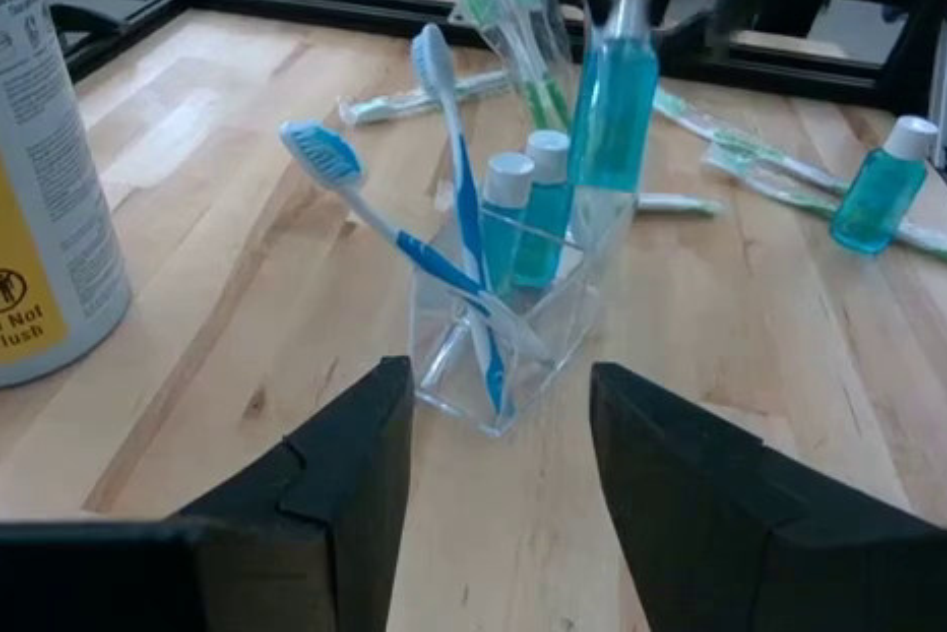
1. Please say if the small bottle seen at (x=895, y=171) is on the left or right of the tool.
Right.
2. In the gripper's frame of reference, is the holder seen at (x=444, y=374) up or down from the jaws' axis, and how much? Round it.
You'd move 11 centimeters down.
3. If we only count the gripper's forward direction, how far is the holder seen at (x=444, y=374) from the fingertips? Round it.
20 centimeters.
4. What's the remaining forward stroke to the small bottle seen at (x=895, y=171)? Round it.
31 centimeters.
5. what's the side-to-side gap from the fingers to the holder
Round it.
1 centimeter left.
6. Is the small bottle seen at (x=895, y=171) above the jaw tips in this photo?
Yes.
